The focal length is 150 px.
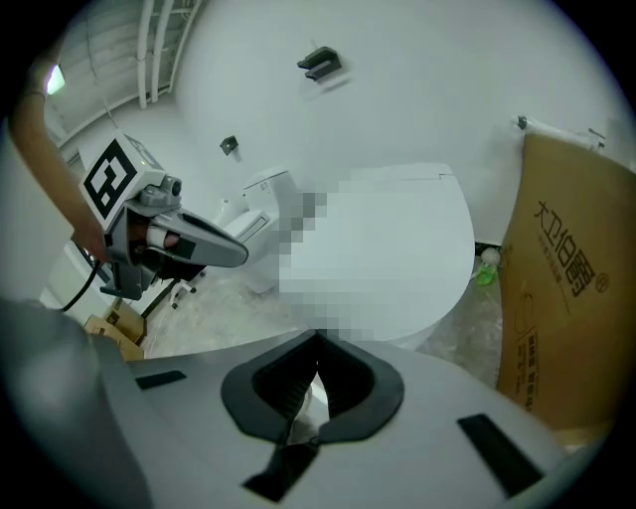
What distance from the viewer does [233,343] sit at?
72.5 cm

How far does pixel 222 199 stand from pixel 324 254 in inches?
67.99

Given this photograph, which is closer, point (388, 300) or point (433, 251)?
point (388, 300)

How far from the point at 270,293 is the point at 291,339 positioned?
35.90 inches

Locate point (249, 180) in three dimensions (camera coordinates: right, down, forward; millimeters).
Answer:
(-459, -507, 897)

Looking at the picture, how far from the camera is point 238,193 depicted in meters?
1.66

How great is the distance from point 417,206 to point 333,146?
680 mm

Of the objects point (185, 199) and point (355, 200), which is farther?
point (185, 199)

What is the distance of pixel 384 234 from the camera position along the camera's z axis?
10.29 inches

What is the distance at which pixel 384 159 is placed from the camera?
634mm

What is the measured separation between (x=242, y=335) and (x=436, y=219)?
0.98 metres

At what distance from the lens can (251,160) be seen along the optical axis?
1153mm

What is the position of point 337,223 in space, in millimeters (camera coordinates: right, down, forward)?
(45, -78, 349)

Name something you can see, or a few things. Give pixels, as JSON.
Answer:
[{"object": "tall cardboard box", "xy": [569, 299]}]

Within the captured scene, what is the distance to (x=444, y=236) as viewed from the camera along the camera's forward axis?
203 millimetres

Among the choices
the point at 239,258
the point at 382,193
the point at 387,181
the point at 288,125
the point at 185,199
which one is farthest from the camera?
the point at 185,199

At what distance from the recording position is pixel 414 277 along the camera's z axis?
0.18 meters

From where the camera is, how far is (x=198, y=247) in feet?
0.40
